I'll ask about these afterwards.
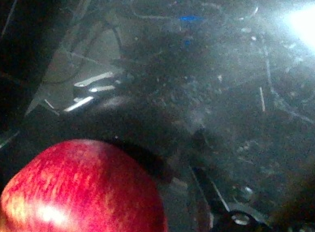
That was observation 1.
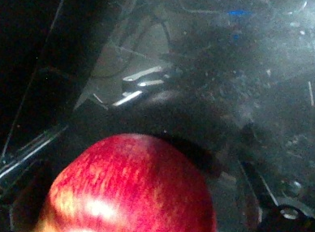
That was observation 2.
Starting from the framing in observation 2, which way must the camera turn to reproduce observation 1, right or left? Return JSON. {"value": "right"}
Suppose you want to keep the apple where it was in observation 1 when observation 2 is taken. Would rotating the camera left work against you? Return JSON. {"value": "yes"}
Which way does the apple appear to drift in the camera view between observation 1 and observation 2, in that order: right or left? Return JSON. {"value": "right"}
